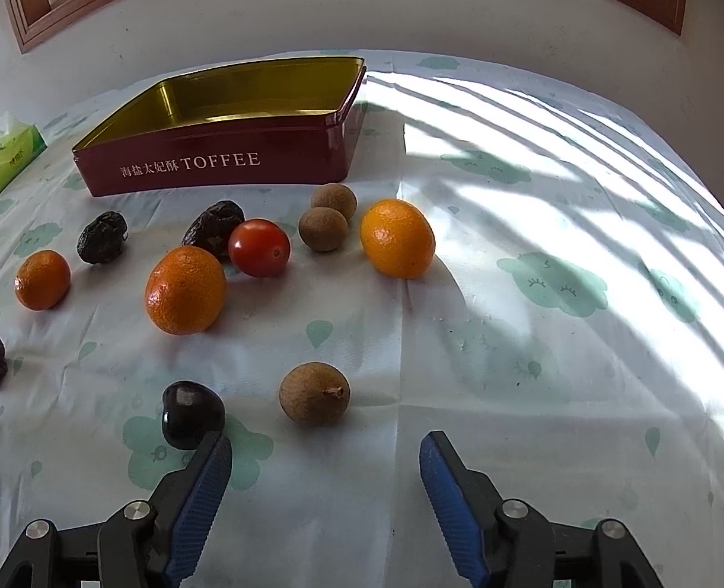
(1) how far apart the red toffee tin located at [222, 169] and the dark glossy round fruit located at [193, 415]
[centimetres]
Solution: The distance is about 18.1 centimetres.
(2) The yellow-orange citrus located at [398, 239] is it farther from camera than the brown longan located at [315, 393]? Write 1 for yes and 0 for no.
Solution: 1
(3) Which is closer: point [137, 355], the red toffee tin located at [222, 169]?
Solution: Point [137, 355] is closest.
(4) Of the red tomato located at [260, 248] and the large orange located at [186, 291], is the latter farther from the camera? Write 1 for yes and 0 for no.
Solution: 0
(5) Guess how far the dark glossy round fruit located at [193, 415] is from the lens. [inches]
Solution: That's 4.6 inches.
